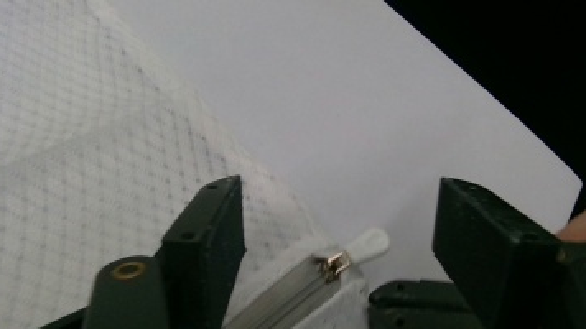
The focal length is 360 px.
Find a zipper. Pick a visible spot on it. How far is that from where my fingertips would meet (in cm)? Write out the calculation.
Where the fingertips would meet: at (336, 203), depth: about 11.2 cm
Zipper: at (310, 283), depth: about 14.0 cm
Forward = object depth - fingertip depth = 14.0 - 11.2 = 2.8 cm
Right of the fingertips: about -0.8 cm
Down from the fingertips: about 3.2 cm
Distance = sqrt(forward^2 + right^2 + down^2) = sqrt(2.8^2 + (-0.8)^2 + 3.2^2) = 4.3 cm
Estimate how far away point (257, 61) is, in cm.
21.9
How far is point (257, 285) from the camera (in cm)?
13.6
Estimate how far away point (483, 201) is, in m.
0.087
